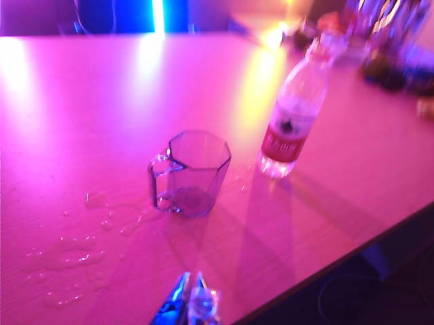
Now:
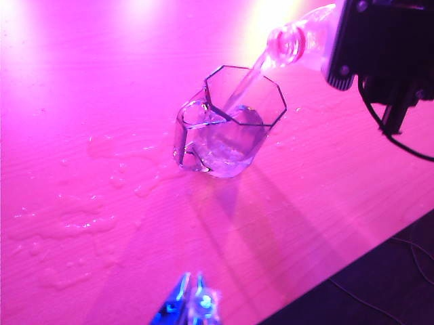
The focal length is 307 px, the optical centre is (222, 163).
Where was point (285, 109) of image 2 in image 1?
[230, 157]
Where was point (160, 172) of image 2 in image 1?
[142, 216]
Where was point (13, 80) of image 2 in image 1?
[30, 156]
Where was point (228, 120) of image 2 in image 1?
[185, 167]
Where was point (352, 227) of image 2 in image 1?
[306, 250]
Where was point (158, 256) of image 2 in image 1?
[138, 280]
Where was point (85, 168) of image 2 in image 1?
[82, 217]
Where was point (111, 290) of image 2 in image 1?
[99, 307]
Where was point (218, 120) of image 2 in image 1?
[177, 167]
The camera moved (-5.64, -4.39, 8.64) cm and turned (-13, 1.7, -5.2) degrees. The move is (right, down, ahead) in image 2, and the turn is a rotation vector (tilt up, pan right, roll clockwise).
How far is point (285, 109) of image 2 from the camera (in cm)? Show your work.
Same point in image 1: (230, 157)
Lens distortion: small
Without the rotation = (230, 157) rotated by (13, -1.7, 5.2) degrees = (225, 86)
Disparity in x = 225 - 285 = -60 px
Pixels from centre = 225 - 222 = 3 px
Depth = (focal length * move right - pixels from centre * move ahead) / disparity = (307 * (-5.64) - 3 * 8.64) / (-60) = (-1731.48 - 25.92) / (-60) = -1757.4 / (-60) = 29.3 cm
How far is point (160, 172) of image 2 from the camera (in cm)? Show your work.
Same point in image 1: (142, 216)
Lens distortion: small
Without the rotation = (142, 216) rotated by (13, -1.7, 5.2) degrees = (132, 138)
Disparity in y = 138 - 172 = -34 px
Pixels from centre = 138 - 163 = -25 px
Depth = (focal length * move down - pixels from centre * move ahead) / disparity = (307 * (-4.39) - (-25) * 8.64) / (-34) = (-1347.73 - (-216)) / (-34) = -1131.73 / (-34) = 33.3 cm
